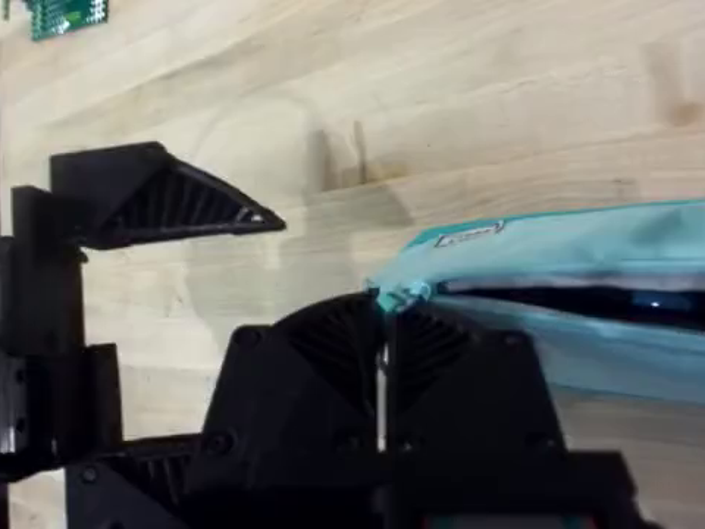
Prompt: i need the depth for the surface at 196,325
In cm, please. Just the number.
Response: 49.7

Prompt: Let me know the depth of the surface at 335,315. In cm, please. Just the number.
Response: 16.4

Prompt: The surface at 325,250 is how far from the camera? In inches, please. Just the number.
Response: 15.9

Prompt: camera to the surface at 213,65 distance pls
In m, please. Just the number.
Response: 0.475

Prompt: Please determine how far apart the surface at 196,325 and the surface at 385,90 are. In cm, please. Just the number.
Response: 27.3

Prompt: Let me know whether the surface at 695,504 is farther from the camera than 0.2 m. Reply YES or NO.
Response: YES

